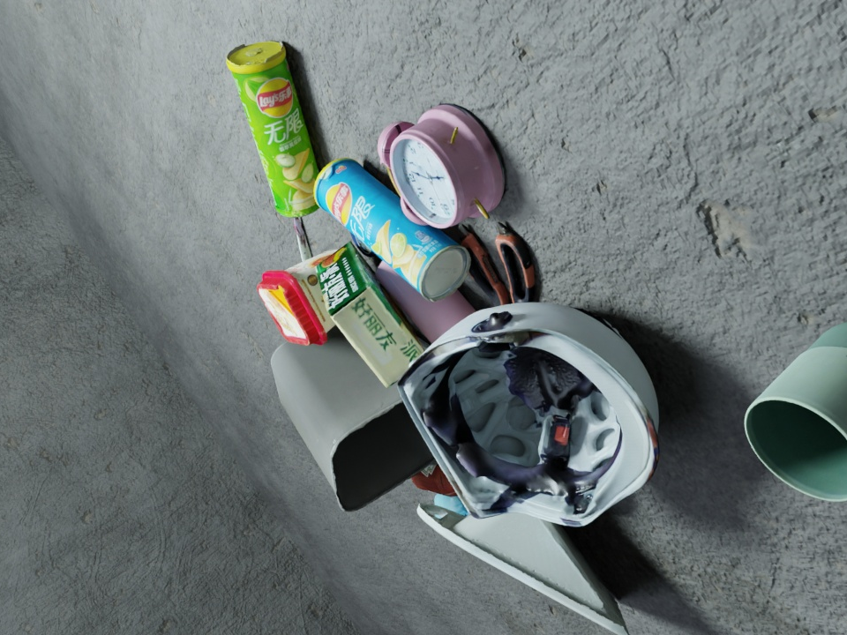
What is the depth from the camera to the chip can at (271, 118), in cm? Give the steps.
Edges: (251, 43), (308, 214)
Actual size across the view ~ 22.7 cm
Size in the image = sqrt((308 - 251)**2 + (214 - 43)**2) = 180 px
Focal length ~ 810 px
Depth = focal length * actual size / size in the image = 810 * 22.7 / 180 = 102.2 cm
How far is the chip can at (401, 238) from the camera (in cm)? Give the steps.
Edges: (320, 171), (460, 286)
Actual size across the view ~ 20.5 cm
Size in the image = sqrt((460 - 320)**2 + (286 - 171)**2) = 181 px
Depth = focal length * actual size / size in the image = 810 * 20.5 / 181 = 91.7 cm
